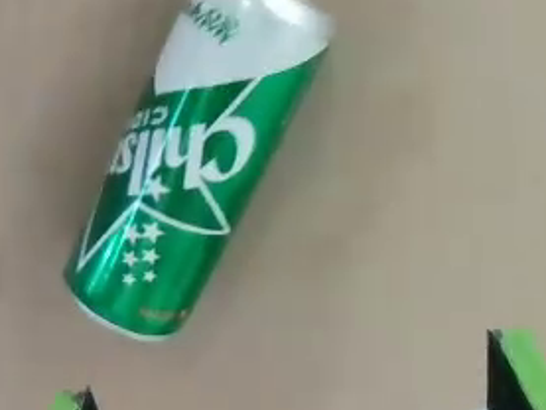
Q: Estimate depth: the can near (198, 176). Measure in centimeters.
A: Approx. 23.9 cm.
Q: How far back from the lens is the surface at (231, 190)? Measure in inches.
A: Approx. 9.7 in.
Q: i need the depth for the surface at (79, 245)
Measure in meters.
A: Approx. 0.264 m.
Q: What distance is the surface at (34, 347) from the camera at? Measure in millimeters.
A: Approx. 318 mm.
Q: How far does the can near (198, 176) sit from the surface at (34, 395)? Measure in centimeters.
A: Approx. 16.4 cm.
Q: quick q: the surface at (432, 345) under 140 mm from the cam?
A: No.
